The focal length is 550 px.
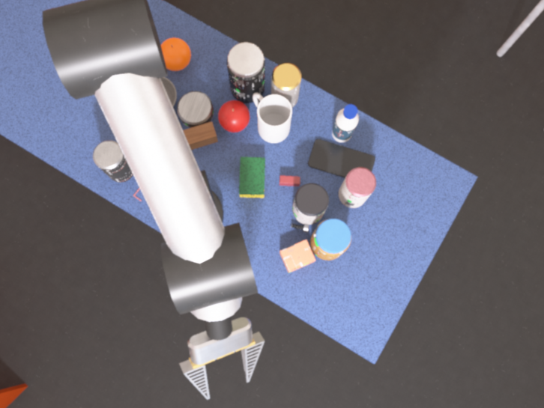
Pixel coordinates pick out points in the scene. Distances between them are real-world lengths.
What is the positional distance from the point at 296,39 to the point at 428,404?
5.115ft

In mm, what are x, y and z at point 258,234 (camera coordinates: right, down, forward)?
(-32, 71, 1270)

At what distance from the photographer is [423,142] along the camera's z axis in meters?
2.255

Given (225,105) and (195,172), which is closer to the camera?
(195,172)

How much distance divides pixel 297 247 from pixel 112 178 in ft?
1.501

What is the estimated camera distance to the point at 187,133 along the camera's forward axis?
1277 mm

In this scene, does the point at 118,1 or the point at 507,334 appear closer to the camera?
the point at 118,1

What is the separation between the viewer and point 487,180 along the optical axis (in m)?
2.224

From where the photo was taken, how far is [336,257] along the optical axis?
1247mm

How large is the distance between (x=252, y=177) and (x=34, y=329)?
4.280 feet

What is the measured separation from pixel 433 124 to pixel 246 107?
4.042 feet

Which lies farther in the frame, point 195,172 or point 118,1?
point 195,172

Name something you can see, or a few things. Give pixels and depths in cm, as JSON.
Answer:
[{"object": "mug", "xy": [273, 115], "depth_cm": 132.9}, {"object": "jar", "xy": [330, 239], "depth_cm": 115.2}, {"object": "can", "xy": [112, 161], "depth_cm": 117.7}]

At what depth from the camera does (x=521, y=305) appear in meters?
2.119

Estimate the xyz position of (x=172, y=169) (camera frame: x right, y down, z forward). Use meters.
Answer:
(-0.127, -0.044, 0.696)

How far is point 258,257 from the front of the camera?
4.130ft

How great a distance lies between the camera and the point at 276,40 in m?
2.344

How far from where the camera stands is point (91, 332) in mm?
2075
